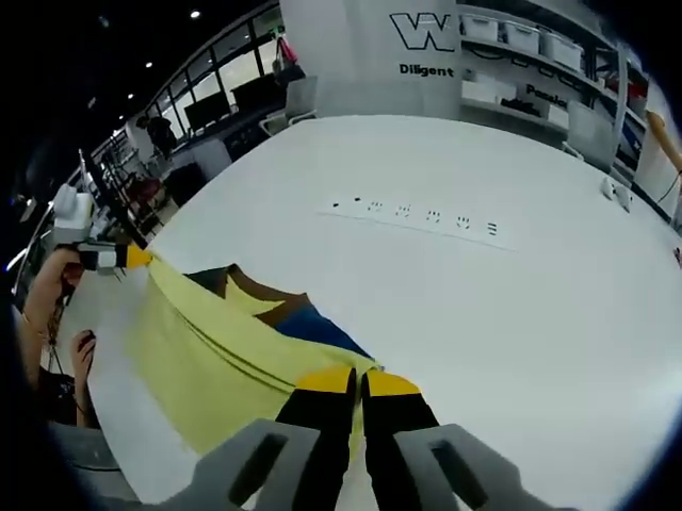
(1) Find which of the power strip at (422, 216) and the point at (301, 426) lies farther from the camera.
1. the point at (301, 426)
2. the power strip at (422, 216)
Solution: 2. the power strip at (422, 216)
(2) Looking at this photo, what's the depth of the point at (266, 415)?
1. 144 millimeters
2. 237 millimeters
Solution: 1. 144 millimeters
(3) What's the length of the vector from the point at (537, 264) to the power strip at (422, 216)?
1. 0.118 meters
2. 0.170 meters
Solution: 2. 0.170 meters
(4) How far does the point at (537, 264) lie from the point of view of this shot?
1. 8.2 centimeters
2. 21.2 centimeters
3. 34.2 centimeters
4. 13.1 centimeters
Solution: 2. 21.2 centimeters
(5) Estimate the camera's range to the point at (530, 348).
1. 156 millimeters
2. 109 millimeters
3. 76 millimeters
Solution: 1. 156 millimeters
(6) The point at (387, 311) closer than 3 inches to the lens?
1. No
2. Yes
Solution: 1. No
